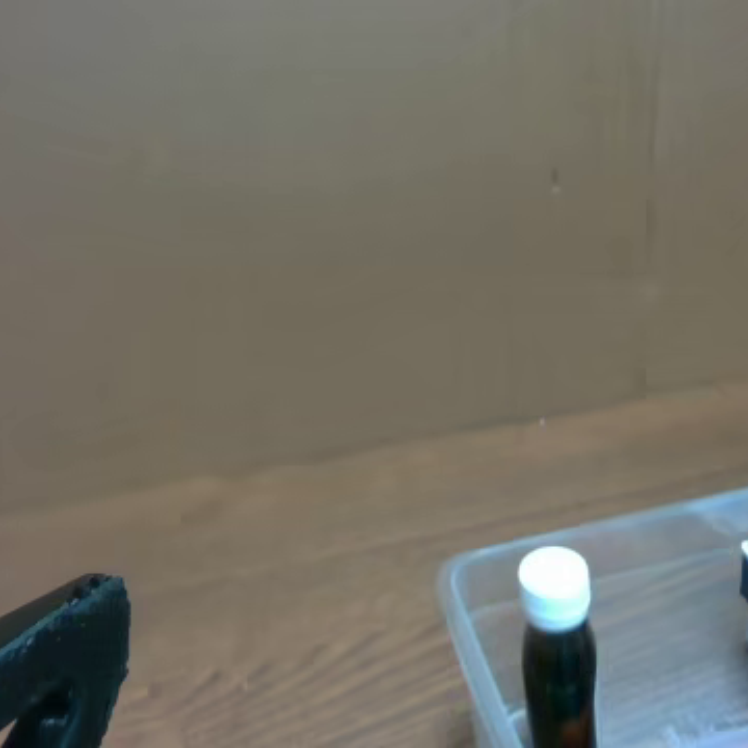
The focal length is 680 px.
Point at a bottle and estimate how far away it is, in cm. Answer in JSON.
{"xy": [555, 572], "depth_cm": 28.4}
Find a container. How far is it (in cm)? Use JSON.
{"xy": [684, 678], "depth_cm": 37.0}
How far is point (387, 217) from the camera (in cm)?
58.0
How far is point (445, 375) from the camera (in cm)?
64.6
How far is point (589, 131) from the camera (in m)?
0.60
